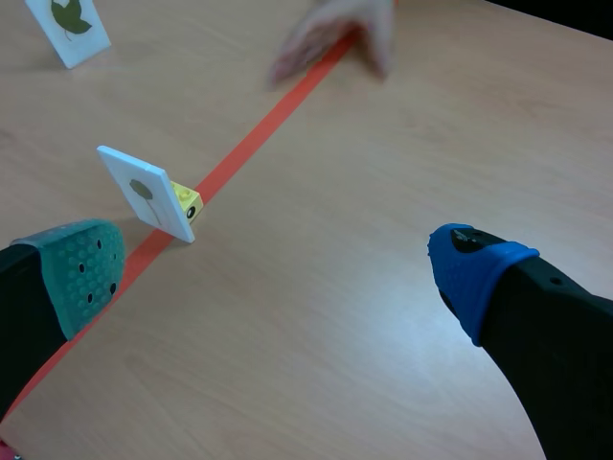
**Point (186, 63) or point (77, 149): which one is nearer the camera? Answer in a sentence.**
Looking at point (186, 63) and point (77, 149), what sits nearer the lens is point (77, 149).

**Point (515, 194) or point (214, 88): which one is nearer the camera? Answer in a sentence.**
Looking at point (515, 194) and point (214, 88), what sits nearer the lens is point (515, 194).

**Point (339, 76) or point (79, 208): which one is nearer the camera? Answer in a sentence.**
Looking at point (339, 76) and point (79, 208), what sits nearer the lens is point (79, 208).

